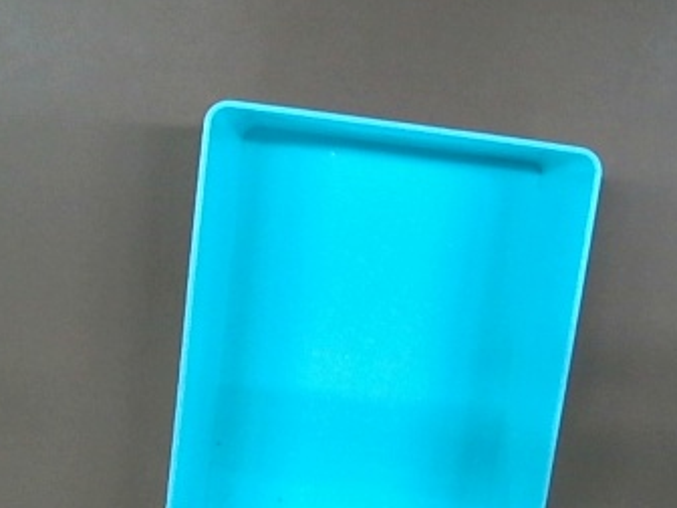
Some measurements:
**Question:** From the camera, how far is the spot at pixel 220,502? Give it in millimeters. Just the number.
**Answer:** 590

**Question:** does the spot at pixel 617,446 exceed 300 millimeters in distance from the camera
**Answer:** Yes

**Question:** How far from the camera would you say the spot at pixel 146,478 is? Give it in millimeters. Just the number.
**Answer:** 592

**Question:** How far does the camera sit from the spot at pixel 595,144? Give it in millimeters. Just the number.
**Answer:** 557

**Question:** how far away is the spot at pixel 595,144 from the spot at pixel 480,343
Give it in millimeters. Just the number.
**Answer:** 168

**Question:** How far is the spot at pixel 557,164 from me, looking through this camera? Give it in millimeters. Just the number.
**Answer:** 524

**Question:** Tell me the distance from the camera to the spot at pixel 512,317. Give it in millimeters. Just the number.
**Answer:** 568

